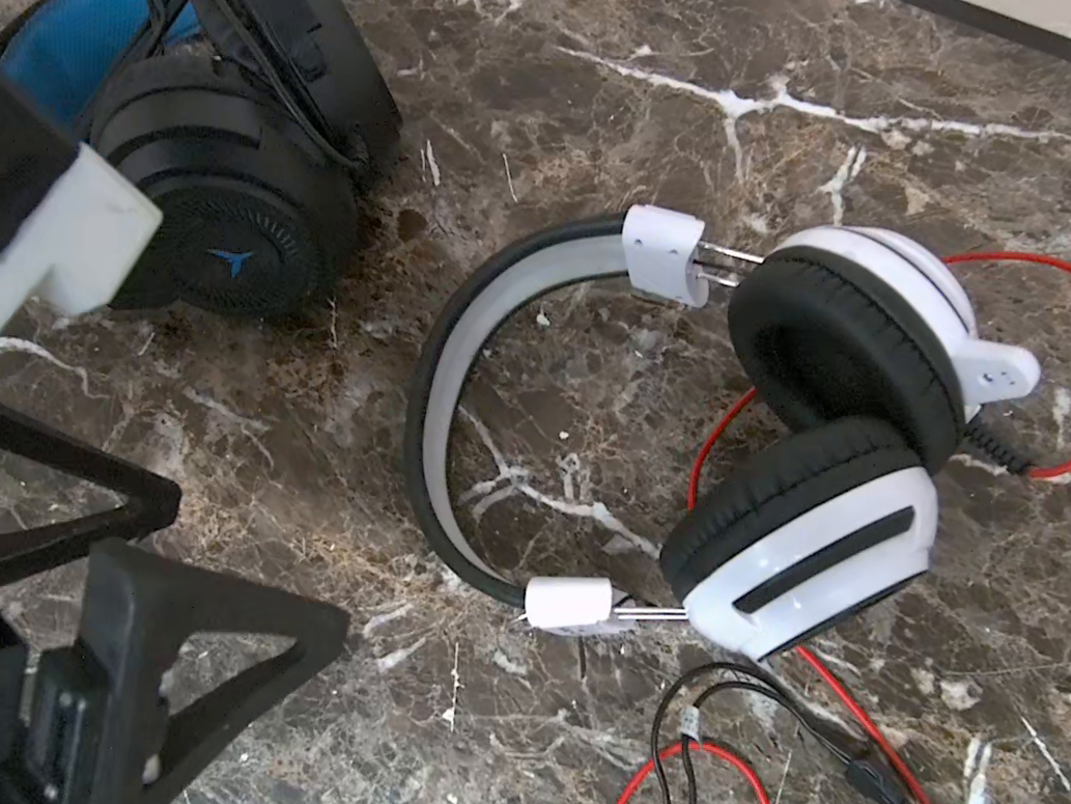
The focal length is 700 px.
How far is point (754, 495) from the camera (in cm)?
21.9
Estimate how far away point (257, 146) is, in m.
0.27
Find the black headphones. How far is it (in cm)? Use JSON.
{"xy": [213, 77], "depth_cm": 26.7}
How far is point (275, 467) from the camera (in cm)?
32.8
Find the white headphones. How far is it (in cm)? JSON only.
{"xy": [869, 362], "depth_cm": 23.4}
